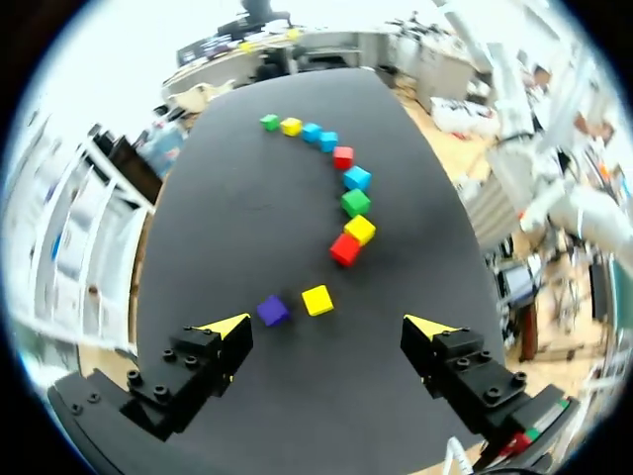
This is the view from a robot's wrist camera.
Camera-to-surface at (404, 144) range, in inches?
16 inches
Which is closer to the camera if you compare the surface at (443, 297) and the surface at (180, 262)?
the surface at (443, 297)
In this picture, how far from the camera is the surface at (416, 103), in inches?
70 inches
